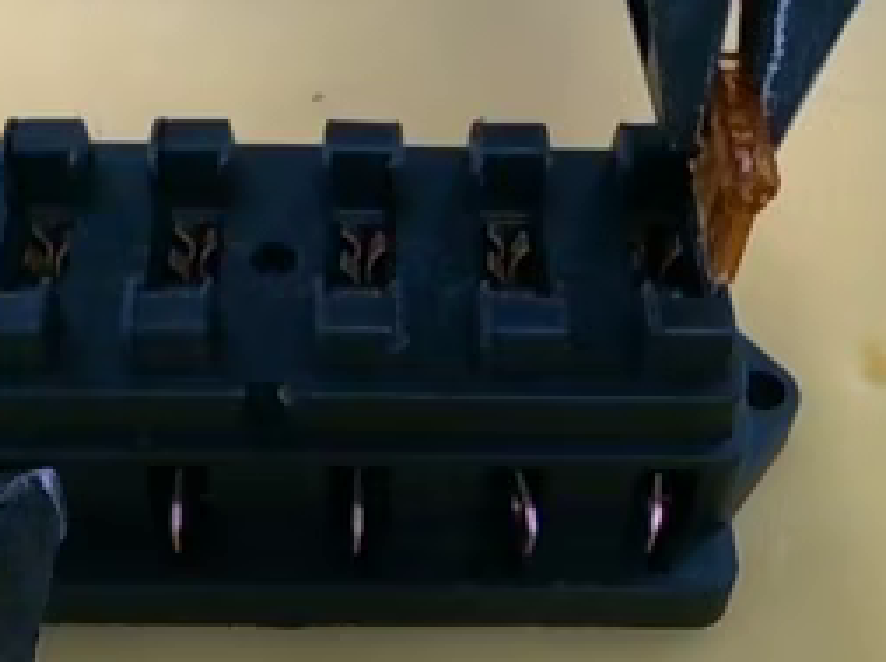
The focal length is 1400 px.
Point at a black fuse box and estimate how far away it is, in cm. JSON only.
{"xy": [362, 376], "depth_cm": 13.2}
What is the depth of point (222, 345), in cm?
13.6
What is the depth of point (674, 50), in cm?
13.0
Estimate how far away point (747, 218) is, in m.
0.14
